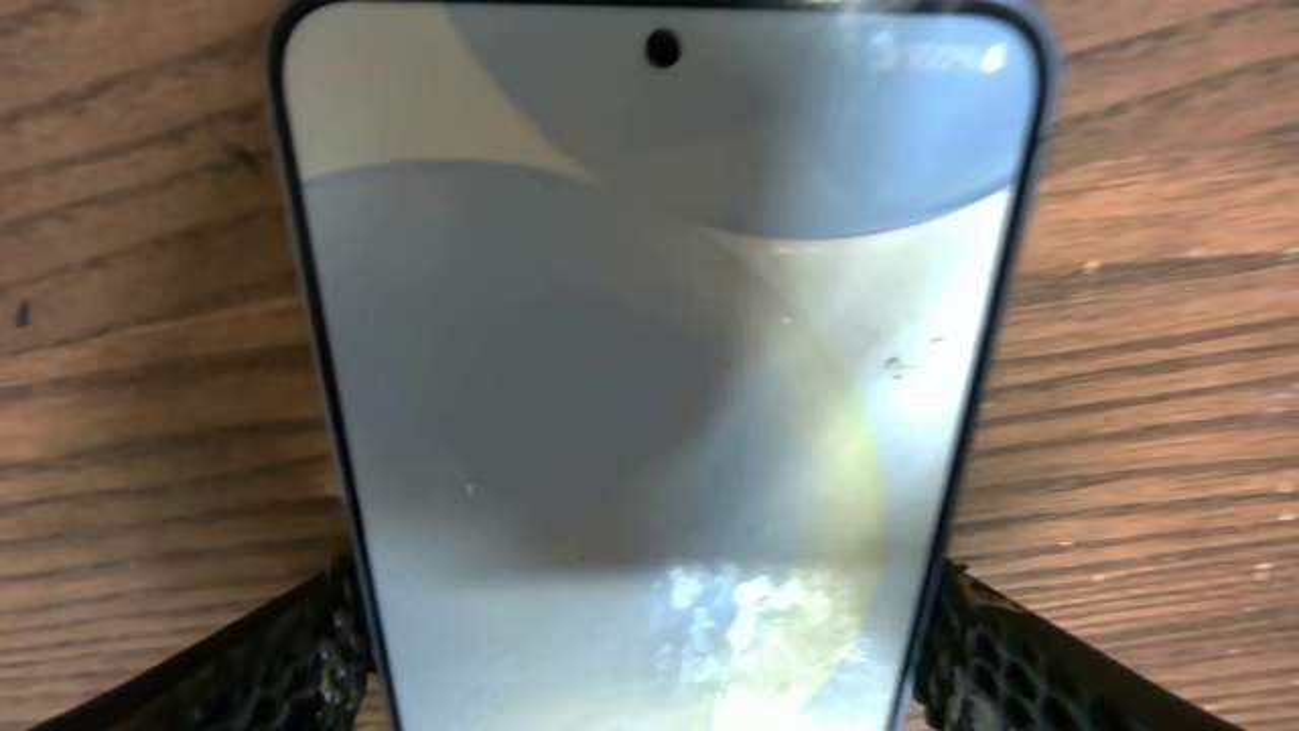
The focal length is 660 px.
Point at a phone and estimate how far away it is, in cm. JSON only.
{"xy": [656, 210], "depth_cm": 6.9}
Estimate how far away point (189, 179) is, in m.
0.07
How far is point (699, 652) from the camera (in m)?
0.10
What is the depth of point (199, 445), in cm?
8.6
